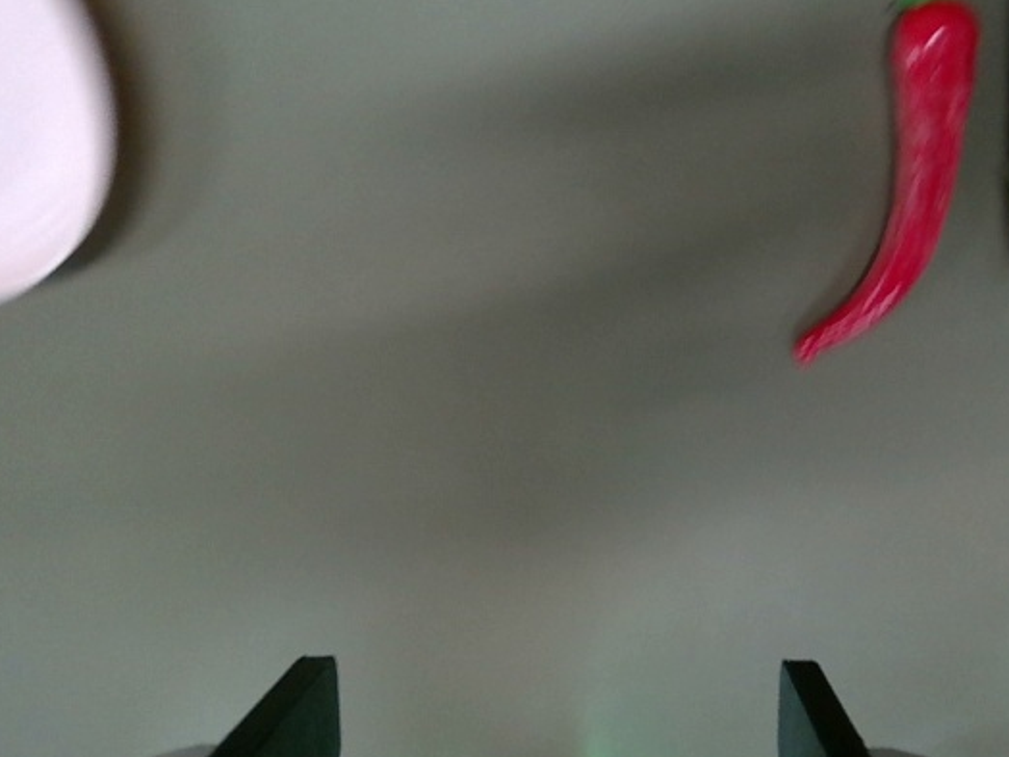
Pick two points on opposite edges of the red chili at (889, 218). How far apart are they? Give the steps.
Physical size ≈ 14.2 cm
Opposite edges: (853, 338), (958, 0)
Size in pixels = √((958 − 853)² + (338 − 0)²) = 354 px
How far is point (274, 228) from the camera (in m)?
0.325
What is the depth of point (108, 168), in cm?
29.2
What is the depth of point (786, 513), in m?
0.416
